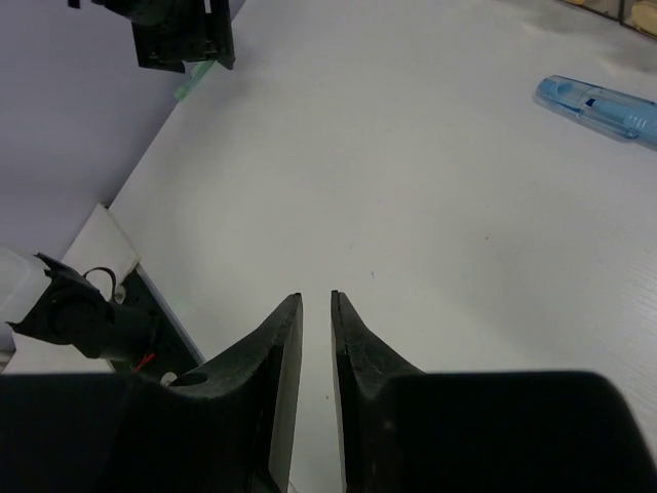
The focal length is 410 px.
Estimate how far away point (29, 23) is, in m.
0.497
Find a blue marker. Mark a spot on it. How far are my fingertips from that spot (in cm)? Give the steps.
Where the fingertips would meet: at (316, 302), depth ≈ 14.9 cm
Blue marker: at (626, 115), depth ≈ 27.8 cm
Ahead = object depth - fingertip depth = 27.8 - 14.9 = 12.9 cm
Right of the fingertips ≈ 21.0 cm
Down from the fingertips ≈ -11.2 cm
Distance = √(ahead² + right² + down²) = √(12.9² + 21.0² + (-11.2)²) = 27.1 cm
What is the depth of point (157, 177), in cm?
59.3
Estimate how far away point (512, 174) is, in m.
0.320
